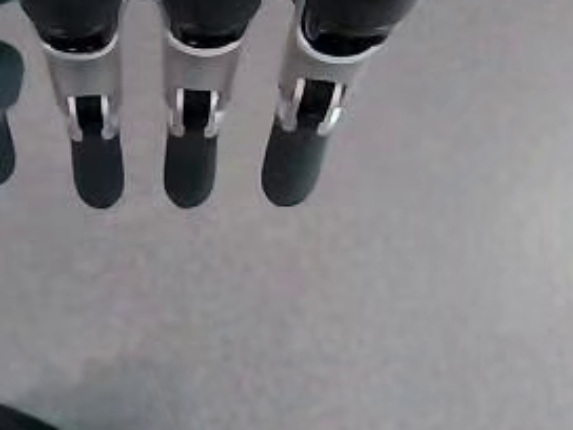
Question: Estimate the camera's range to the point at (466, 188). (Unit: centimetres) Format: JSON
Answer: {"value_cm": 67.3}

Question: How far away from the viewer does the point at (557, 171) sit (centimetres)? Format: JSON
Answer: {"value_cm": 70.4}

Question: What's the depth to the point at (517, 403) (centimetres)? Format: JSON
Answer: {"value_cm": 62.8}

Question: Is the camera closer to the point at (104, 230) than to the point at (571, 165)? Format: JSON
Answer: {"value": true}

